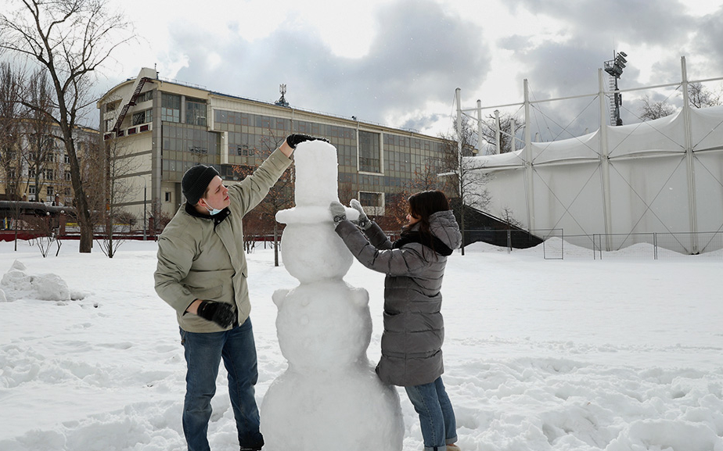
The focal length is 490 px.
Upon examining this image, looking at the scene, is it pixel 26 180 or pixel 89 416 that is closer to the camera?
pixel 89 416

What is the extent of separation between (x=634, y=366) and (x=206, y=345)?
431cm

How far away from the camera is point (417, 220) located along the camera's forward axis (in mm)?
2829

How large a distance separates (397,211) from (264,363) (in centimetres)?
2072

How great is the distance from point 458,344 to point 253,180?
3.90 metres

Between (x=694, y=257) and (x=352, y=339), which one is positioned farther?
(x=694, y=257)

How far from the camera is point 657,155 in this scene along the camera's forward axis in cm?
2303

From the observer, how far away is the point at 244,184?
3.26m

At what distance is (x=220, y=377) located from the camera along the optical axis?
457 centimetres

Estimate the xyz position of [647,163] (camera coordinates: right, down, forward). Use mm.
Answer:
(13031, -2839, 23462)

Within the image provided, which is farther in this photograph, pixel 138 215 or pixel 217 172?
pixel 138 215

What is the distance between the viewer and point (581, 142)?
80.8 feet

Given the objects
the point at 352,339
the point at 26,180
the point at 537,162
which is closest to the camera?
the point at 352,339

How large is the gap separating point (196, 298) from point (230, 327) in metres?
0.25

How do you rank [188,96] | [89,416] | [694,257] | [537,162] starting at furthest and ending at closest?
1. [188,96]
2. [537,162]
3. [694,257]
4. [89,416]

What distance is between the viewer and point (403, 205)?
23716mm

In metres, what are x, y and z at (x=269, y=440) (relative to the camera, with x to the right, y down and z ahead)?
(-0.52, 1.21, 2.77)

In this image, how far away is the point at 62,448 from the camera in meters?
3.10

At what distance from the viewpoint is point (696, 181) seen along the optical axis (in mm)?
22512

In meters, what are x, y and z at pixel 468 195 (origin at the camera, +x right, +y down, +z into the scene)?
(5.57, -1.61, 26.32)

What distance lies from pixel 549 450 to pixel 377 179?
2172 inches

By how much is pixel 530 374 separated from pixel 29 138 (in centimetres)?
3371

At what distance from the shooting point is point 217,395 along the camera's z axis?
3909 mm
